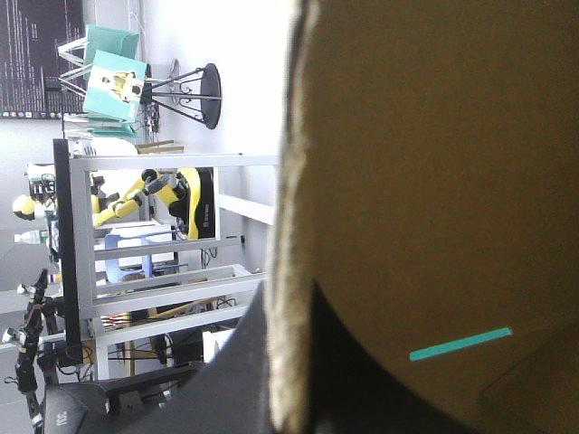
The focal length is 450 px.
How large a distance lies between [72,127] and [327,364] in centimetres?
454.7

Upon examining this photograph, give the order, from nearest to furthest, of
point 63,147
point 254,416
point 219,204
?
point 254,416 → point 63,147 → point 219,204

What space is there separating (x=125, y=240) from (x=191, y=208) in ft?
2.91

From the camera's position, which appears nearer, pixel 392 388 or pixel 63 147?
pixel 392 388

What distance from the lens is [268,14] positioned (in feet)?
9.06

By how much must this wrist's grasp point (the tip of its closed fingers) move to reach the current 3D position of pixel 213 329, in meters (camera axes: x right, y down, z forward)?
(-0.397, 0.713, 2.351)

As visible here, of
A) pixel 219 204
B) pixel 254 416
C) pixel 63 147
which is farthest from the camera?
pixel 219 204

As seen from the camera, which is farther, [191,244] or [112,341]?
[191,244]

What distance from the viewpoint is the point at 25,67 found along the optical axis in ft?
14.35

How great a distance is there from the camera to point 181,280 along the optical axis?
3.23 meters

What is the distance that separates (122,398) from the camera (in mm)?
1457

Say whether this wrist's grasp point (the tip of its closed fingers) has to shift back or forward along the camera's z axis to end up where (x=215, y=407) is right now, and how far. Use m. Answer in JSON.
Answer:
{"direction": "back", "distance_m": 0.056}

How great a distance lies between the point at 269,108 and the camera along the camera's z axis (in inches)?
110.65

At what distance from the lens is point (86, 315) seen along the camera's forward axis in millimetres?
1864

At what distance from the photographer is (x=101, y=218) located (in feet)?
12.57

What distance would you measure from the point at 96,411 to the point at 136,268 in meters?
2.65

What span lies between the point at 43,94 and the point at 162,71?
120.6cm

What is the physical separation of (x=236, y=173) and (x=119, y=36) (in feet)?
6.79

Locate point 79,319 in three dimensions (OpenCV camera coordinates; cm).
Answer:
(-82.8, 50.2, 181.0)

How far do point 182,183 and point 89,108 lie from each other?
1.11 m

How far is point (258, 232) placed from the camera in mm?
3199

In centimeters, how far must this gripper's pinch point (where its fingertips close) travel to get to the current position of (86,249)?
192.2

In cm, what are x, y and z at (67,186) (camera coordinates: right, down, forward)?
(-83.9, -3.1, 173.3)

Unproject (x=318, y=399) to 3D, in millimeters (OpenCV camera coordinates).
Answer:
(5, 30, 67)

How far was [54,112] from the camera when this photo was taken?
14.626 feet

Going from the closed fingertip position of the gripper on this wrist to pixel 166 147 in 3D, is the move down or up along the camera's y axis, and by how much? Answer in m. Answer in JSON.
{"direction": "up", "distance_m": 0.541}

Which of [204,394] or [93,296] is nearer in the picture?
[204,394]
